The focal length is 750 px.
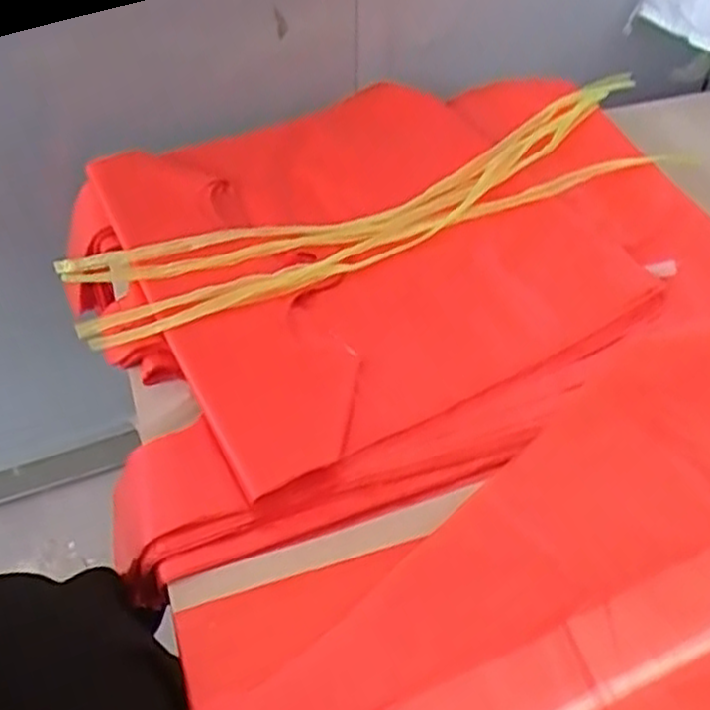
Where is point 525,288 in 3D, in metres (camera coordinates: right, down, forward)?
(0.126, -0.049, 0.553)

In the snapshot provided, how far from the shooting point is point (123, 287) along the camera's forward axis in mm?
560

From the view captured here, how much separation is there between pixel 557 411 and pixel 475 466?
0.07m

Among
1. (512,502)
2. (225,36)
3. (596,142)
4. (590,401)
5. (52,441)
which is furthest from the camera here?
(52,441)

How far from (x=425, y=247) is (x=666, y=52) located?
40.4cm

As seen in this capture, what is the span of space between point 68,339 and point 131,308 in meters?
0.33

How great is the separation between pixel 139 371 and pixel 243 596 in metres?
0.18

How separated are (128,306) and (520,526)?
0.31 meters

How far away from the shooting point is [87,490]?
94.0cm

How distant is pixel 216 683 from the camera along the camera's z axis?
15.14 inches

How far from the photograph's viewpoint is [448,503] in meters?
0.46

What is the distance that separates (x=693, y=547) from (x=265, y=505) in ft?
0.81

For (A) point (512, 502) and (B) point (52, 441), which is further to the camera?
(B) point (52, 441)

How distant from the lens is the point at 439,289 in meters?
0.56

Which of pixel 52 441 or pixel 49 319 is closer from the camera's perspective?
pixel 49 319

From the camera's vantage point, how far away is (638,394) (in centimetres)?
49.9

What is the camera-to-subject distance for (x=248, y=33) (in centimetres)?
62.7

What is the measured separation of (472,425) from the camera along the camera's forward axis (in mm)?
486

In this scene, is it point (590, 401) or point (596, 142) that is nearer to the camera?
point (590, 401)

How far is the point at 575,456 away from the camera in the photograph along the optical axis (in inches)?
18.59

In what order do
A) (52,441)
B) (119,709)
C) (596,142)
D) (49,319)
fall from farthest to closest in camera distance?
(52,441), (49,319), (596,142), (119,709)

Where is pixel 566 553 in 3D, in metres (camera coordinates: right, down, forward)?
(0.121, 0.113, 0.428)

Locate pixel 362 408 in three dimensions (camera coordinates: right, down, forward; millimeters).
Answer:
(5, 35, 486)
